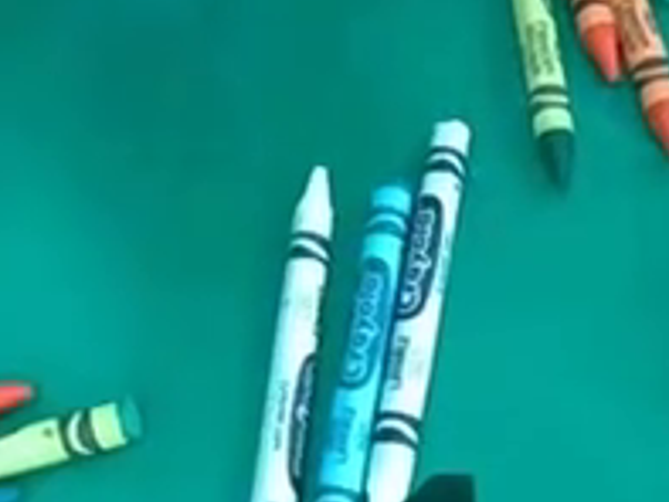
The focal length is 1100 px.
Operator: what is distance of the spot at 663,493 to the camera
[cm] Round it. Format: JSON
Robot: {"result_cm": 20}
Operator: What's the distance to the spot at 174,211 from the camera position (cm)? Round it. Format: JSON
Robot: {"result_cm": 25}
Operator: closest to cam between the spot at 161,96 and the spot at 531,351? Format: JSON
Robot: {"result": "spot at 531,351"}
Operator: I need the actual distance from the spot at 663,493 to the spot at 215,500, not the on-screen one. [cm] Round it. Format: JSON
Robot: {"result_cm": 9}
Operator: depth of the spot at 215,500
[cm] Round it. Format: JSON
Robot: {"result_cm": 22}
